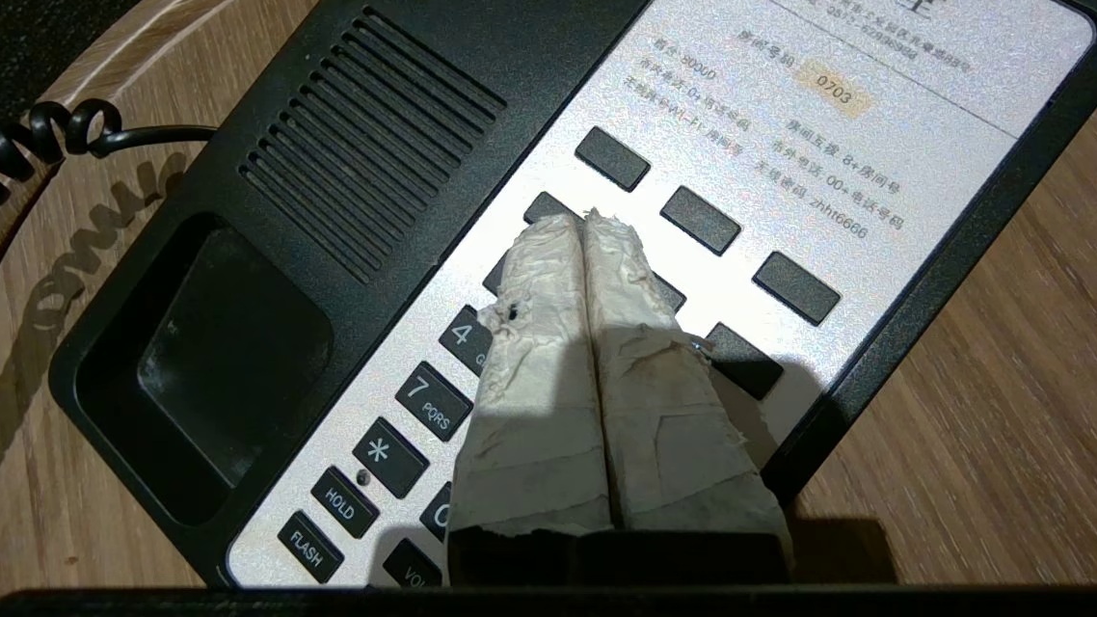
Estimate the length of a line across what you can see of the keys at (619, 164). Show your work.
Physical span ~ 1.5 cm
Edge pixels: (583, 139), (641, 179)
Apparent span = sqrt((641 - 583)**2 + (179 - 139)**2) = 70 px
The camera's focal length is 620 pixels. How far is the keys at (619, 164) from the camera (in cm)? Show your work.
Distance = focal length * physical span / apparent span = 620 * 1.5 / 70 = 13.3 cm
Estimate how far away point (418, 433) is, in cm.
13.3
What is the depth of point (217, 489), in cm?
15.2
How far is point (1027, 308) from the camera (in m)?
0.155
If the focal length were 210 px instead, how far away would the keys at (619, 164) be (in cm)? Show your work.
Distance = focal length * physical span / apparent span = 210 * 1.5 / 70 = 4.5 cm
